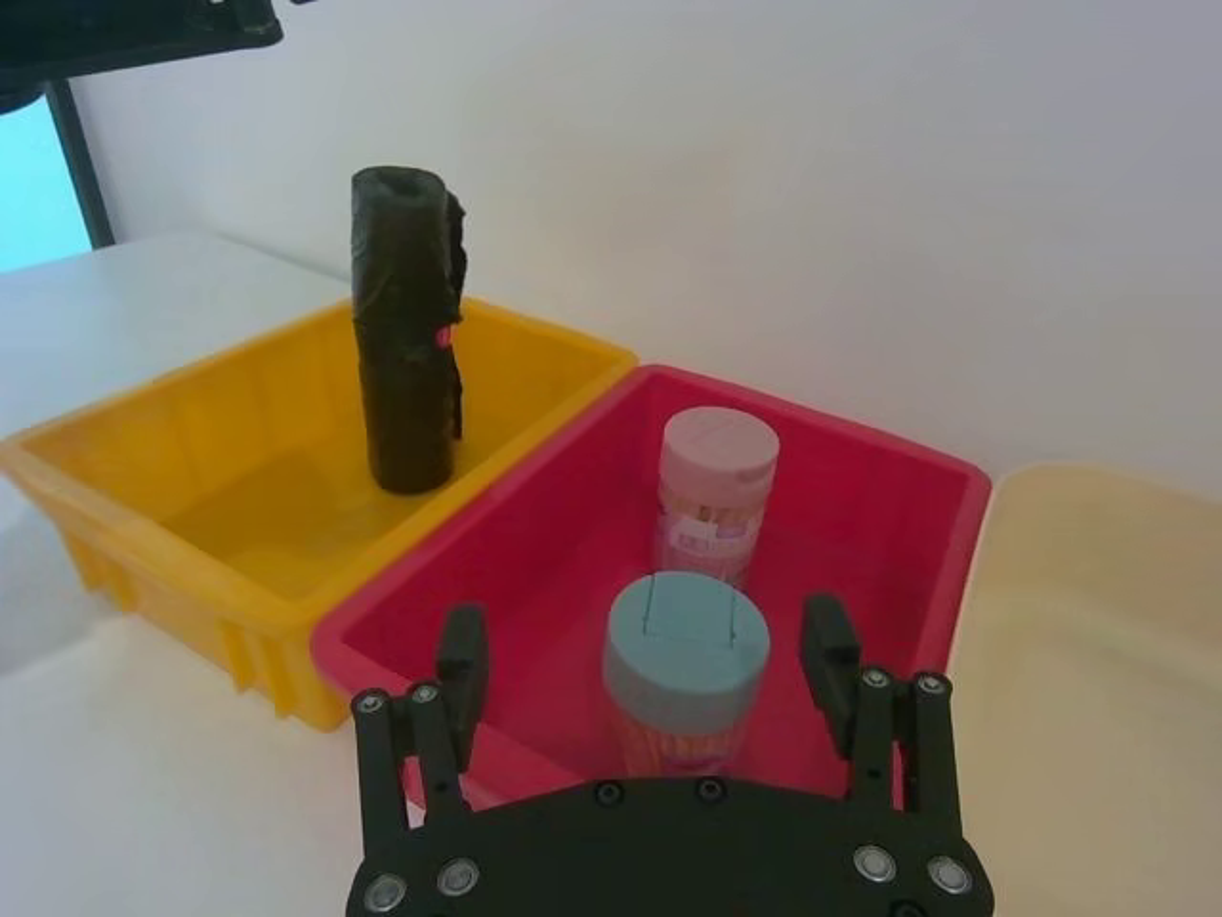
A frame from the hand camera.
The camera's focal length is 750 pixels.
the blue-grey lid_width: 4.6 cm
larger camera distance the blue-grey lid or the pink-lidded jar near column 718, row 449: The pink-lidded jar
